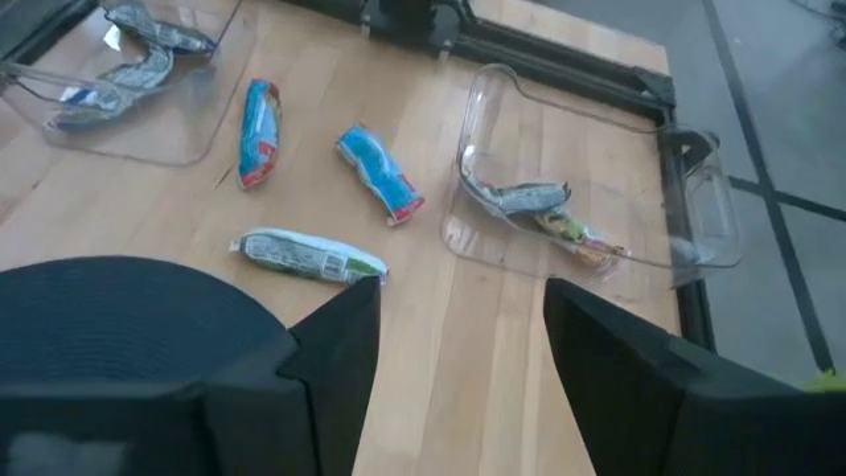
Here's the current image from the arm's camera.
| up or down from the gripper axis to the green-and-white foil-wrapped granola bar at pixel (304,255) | down |
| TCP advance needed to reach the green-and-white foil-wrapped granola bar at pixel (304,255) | 0.241 metres |
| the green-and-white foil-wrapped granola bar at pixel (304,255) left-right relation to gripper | left |
